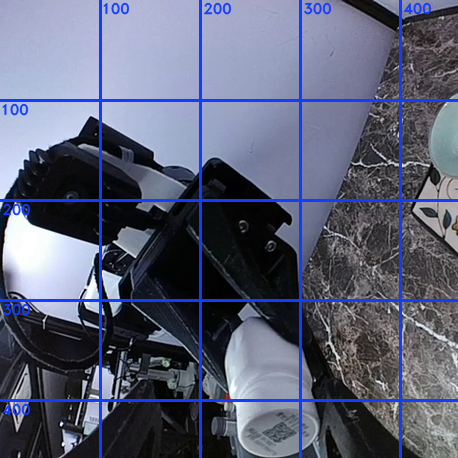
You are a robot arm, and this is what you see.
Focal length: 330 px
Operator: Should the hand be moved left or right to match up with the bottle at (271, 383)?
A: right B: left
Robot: A
